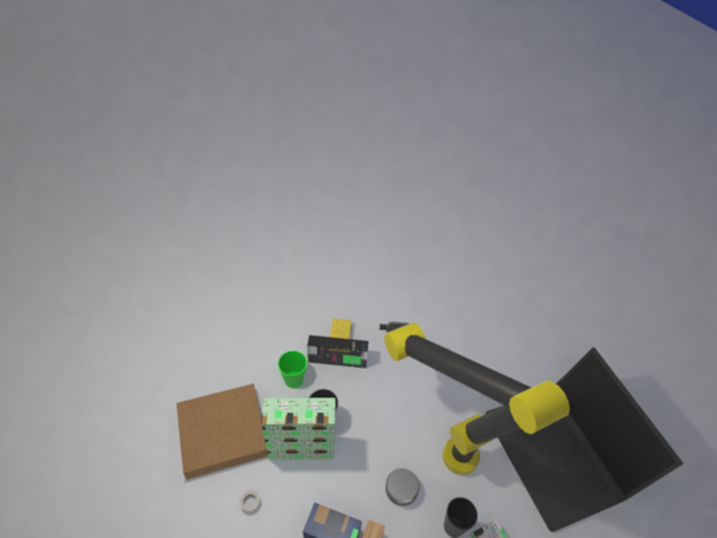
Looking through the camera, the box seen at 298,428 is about 1.22 metres away.
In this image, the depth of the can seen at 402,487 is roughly 1.30 metres.
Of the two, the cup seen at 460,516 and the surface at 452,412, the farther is the surface at 452,412.
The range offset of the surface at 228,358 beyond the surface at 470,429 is 0.35 metres.
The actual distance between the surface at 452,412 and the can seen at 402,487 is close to 0.27 metres.
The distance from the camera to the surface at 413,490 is 1.30 metres.
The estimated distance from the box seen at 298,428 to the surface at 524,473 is 0.61 metres.
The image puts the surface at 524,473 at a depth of 1.36 metres.
